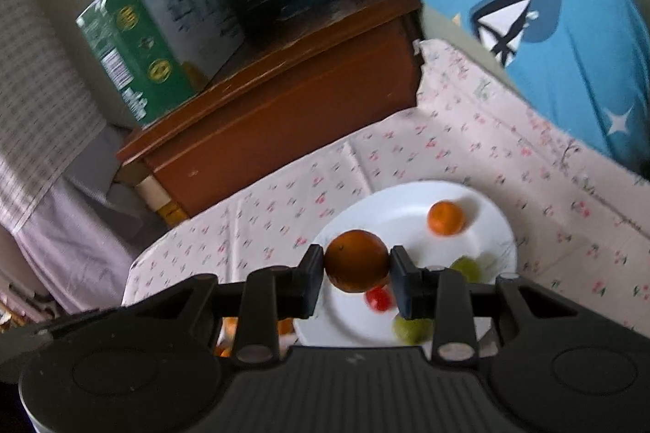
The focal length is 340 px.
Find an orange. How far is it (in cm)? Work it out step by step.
Pixel: (356, 266)
Opposite edges: (356, 229), (356, 292)
Size in pixels = 292 - 229 = 63 px
Physical size ~ 2.7 cm
Depth = focal length * physical size / size in pixels = 340 * 2.7 / 63 = 14.6 cm
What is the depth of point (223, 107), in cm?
44.3
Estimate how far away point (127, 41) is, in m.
0.356
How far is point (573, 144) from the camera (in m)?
0.214
